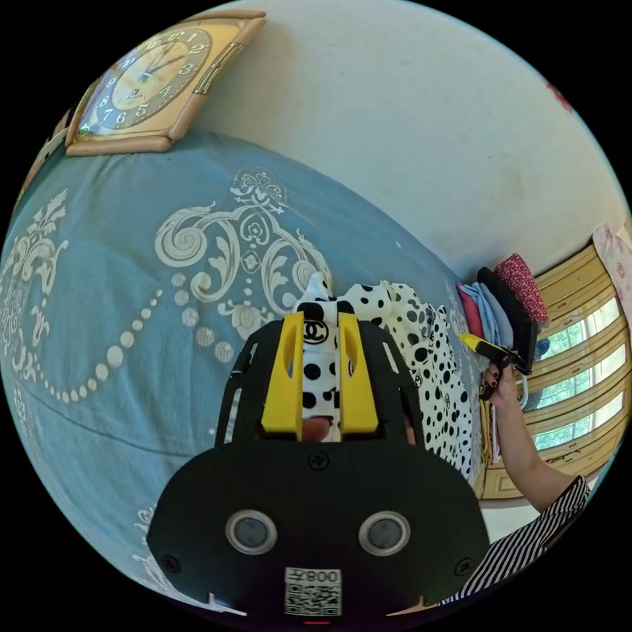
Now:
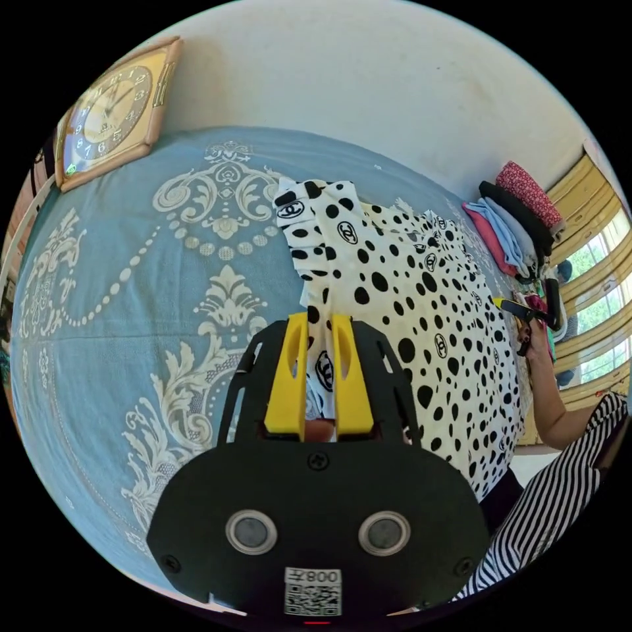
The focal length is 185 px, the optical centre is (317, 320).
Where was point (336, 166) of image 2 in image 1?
[363, 241]
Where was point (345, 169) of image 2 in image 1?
[370, 245]
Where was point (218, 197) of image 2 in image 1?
[241, 267]
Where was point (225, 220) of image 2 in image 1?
[247, 309]
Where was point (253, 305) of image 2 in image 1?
hidden
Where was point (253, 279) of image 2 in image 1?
hidden
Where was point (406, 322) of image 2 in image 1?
hidden
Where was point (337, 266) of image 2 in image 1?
hidden
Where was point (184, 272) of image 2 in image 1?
[195, 380]
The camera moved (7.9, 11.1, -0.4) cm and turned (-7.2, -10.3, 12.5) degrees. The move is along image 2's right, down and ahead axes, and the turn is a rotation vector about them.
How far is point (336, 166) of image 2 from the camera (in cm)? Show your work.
Same point in image 1: (363, 241)
Lens distortion: too large to triangulate
Depth by eye ≈ 33.2 cm
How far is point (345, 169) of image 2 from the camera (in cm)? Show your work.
Same point in image 1: (370, 245)
Lens distortion: too large to triangulate
Depth by eye ≈ 33.9 cm
